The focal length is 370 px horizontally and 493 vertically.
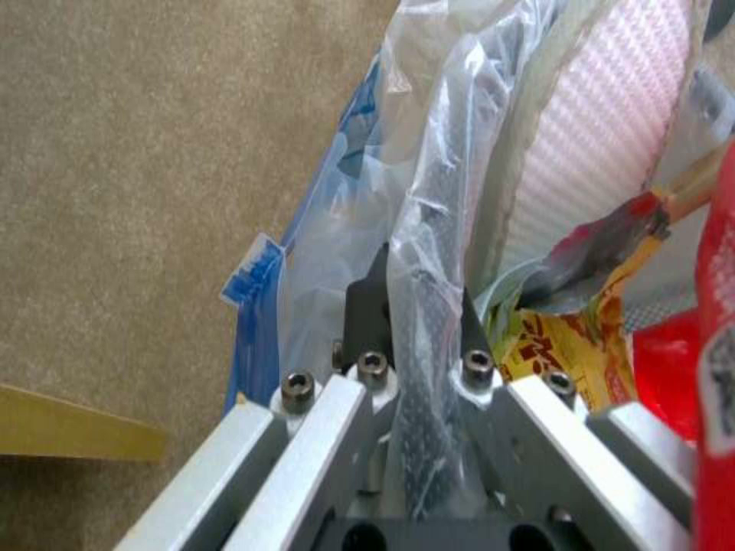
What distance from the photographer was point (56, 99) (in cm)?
50.7

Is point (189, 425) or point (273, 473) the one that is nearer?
point (273, 473)

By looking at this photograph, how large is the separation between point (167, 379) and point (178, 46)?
1.249ft

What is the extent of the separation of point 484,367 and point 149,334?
44.5 cm

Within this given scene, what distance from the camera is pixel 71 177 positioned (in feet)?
1.57

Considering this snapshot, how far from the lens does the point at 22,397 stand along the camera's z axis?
19.7 cm

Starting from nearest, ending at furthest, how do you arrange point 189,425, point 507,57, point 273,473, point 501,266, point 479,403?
point 273,473
point 479,403
point 507,57
point 501,266
point 189,425

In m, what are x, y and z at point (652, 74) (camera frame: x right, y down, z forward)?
(0.106, -0.056, 0.137)

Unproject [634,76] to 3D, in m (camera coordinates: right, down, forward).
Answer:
(0.098, -0.055, 0.135)

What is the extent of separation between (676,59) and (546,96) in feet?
0.18

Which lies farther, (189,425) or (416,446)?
(189,425)

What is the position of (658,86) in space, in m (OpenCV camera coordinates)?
(0.110, -0.054, 0.140)

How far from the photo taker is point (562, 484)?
73mm

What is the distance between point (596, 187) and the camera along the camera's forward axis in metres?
0.15

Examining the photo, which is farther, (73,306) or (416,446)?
(73,306)

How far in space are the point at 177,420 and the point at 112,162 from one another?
0.907ft

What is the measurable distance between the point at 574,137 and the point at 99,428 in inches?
12.87

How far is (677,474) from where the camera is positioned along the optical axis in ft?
0.22

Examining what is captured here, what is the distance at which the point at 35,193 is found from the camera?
465 mm

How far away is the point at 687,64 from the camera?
0.459 ft

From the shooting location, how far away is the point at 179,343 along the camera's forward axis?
1.449 ft

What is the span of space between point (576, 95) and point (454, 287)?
0.245ft

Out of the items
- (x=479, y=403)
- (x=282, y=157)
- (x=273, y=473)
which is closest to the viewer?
(x=273, y=473)
